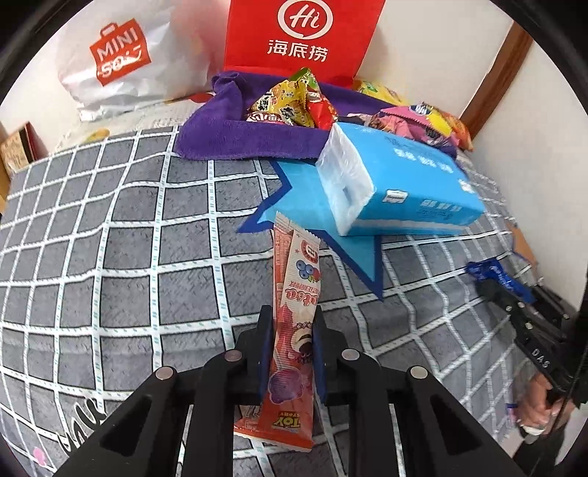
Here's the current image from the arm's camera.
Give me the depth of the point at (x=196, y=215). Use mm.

154

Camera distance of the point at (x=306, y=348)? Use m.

0.099

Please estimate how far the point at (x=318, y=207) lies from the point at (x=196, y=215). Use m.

0.097

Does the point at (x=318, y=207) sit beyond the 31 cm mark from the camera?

nope

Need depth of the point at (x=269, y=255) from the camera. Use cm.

14.8

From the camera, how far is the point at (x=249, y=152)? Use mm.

187

